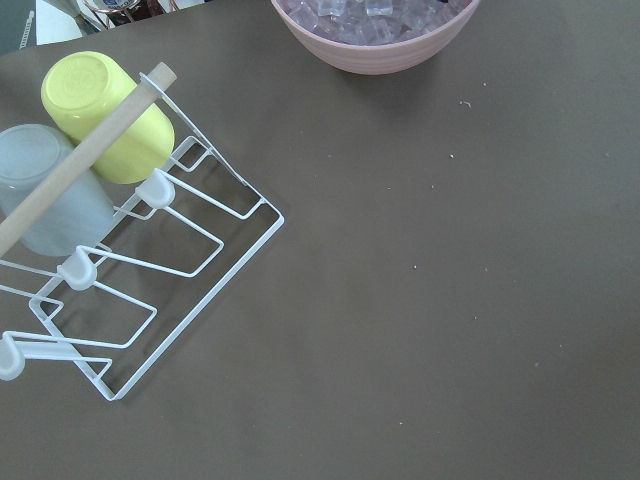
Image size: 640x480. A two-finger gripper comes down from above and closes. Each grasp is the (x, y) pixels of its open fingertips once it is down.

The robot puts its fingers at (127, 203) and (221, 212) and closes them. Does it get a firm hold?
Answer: Yes

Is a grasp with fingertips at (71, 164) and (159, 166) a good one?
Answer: No

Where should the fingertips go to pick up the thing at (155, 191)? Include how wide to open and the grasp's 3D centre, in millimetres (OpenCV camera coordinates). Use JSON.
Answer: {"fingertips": [[128, 195], [222, 188]], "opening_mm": 69, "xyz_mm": [-101, -35, 322]}

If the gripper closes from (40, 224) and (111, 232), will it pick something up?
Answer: No

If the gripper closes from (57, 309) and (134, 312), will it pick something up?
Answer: No

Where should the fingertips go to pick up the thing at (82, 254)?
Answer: [[88, 316], [113, 229]]

